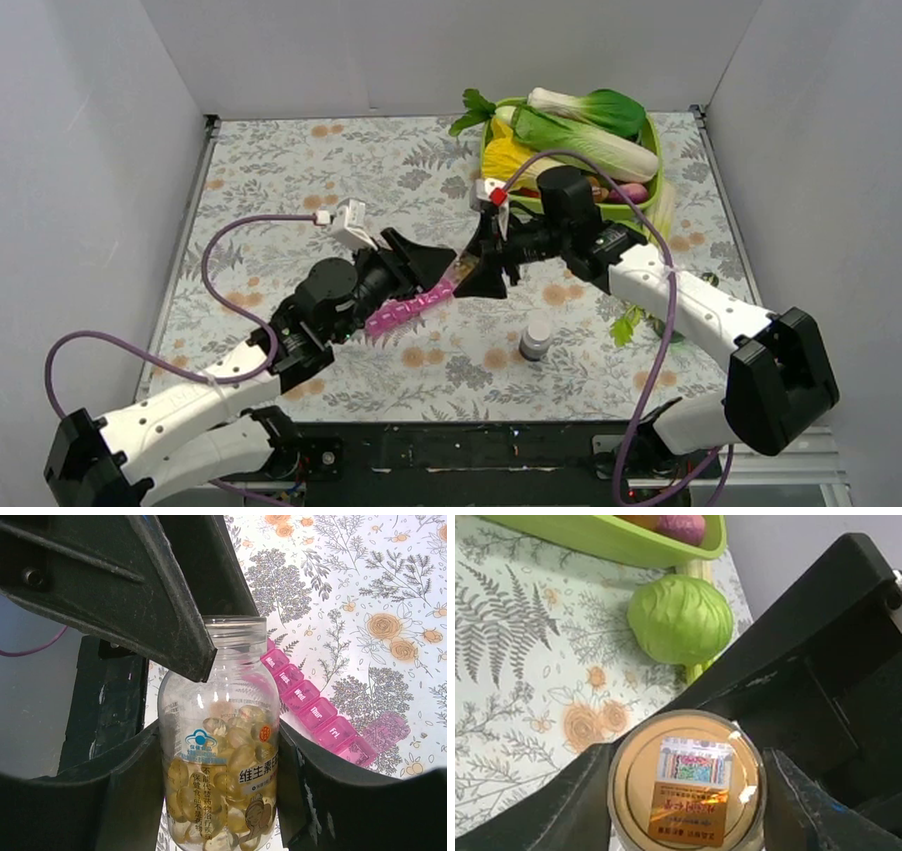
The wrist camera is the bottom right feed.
Point [803, 787] sits eleven centimetres from the camera.
The bottle at [686, 799] sits thirteen centimetres from the camera.
Point [883, 580] sits seventeen centimetres from the camera.
Point [694, 615] sits forty-nine centimetres from the camera.
Point [563, 761] sits forty-three centimetres from the camera.
Point [815, 659] sits twenty-one centimetres from the camera.
